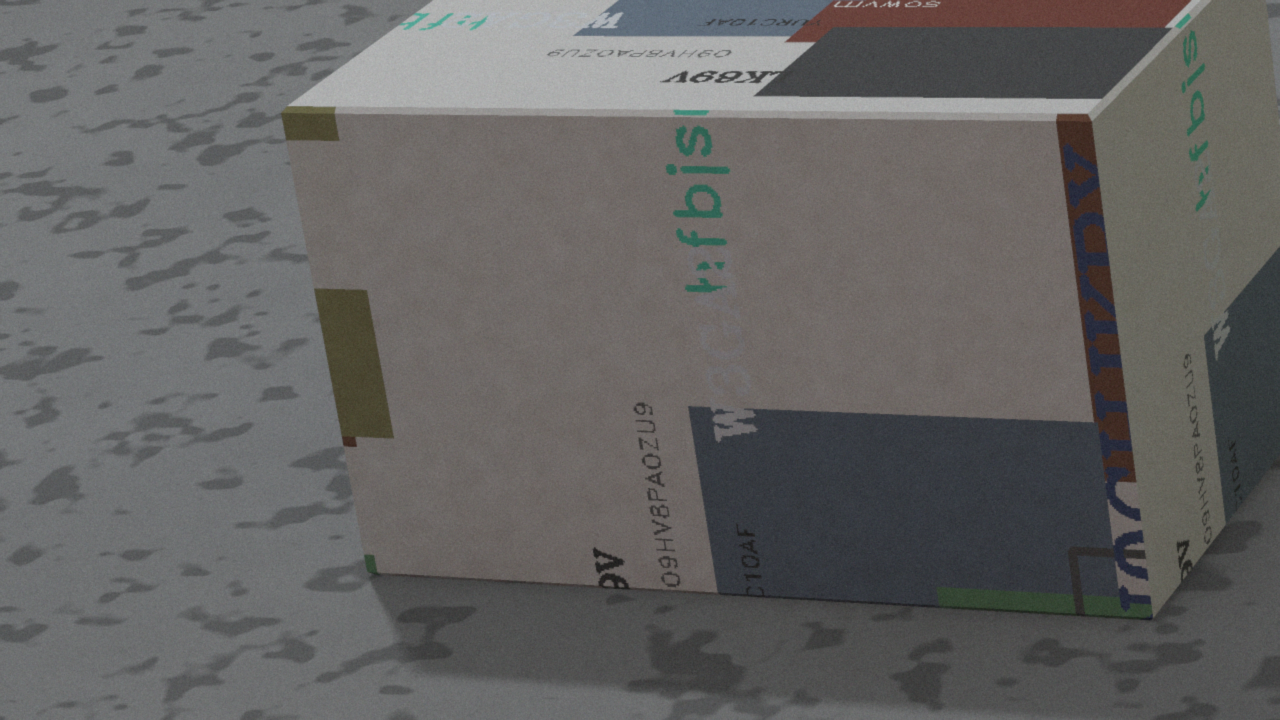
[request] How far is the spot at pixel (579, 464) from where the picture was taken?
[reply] The depth is 0.713 metres.
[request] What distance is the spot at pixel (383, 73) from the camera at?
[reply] I'd say 0.719 metres.
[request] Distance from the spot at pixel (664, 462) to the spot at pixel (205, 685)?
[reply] Roughly 0.074 metres in a straight line.
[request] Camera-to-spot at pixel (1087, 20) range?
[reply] Roughly 0.692 metres.
